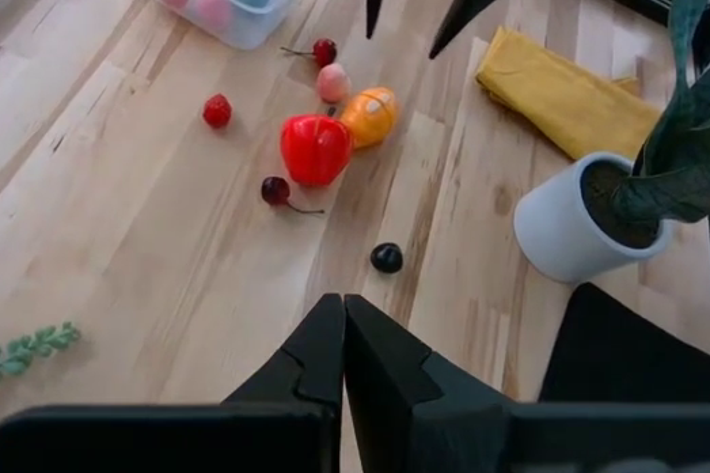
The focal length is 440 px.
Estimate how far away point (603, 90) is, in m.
0.49
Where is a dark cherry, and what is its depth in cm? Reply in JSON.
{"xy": [386, 256], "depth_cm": 34.3}
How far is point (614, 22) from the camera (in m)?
0.59
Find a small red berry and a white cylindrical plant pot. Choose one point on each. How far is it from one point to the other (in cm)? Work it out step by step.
Small red berry: pixel (217, 108), depth ≈ 35.1 cm
White cylindrical plant pot: pixel (568, 248), depth ≈ 36.2 cm
Difference across the image ≈ 30.9 cm
Depth difference = 36.2 − 35.1 = 1.1 cm
Total distance = √(difference across the image² + depth difference²) = √(30.9² + 1.1²) = 30.9 cm
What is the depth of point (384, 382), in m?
0.07
